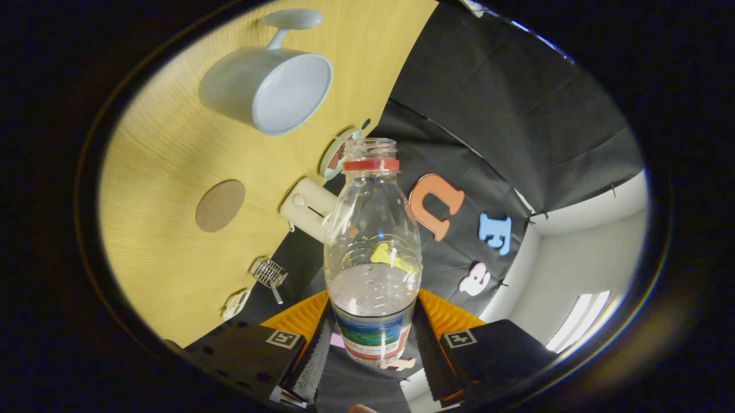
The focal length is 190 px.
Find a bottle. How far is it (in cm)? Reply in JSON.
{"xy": [374, 267], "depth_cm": 9.5}
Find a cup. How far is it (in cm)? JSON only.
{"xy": [269, 106], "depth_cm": 10.0}
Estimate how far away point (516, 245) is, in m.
1.209
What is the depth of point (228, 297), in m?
0.399
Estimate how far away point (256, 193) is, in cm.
31.8
